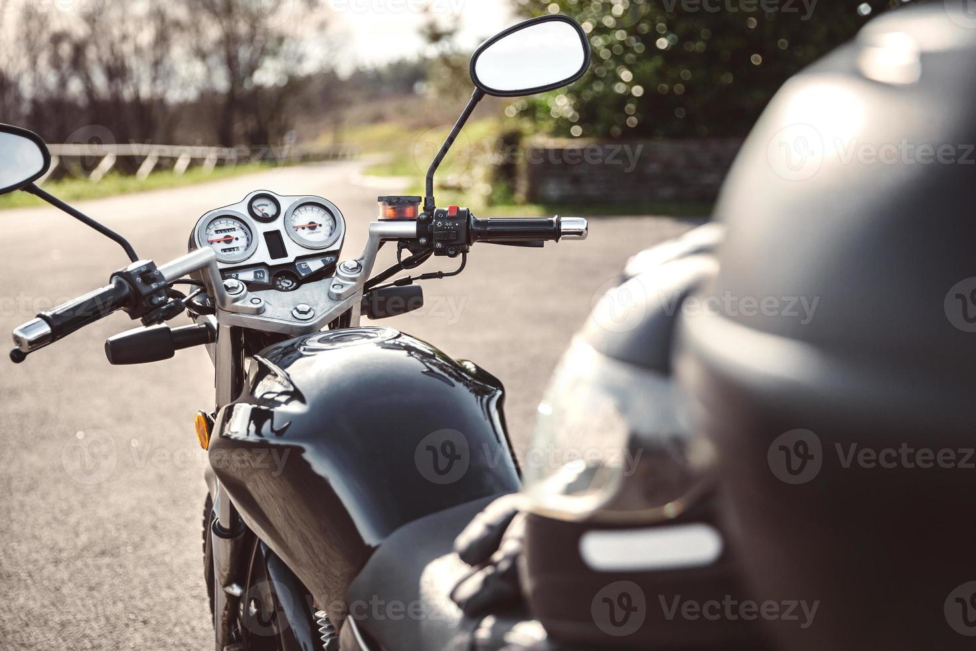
camera to the handlebar at x=346, y=281 distance pls
Round it.
=> 157 cm
Looking at this photo, what's the depth of the mirror glass at x=532, y=58? Round it.
=> 155 cm
How far does the left handlebar grip at x=72, y=315 lie from the point of view of this shot? Round it.
=> 133 cm
Next, the distance between the mirror glass at x=532, y=58 and the left handlebar grip at x=72, y=315. Round it.
=> 59 cm
What's the distance to point x=785, y=212 from the camera position? Round it.
=> 96 cm
How far away from the viewer does point x=891, y=527 sit? Round it.
=> 95 cm
So how far away from us is point x=666, y=529 in this picture? Round it.
=> 97 cm
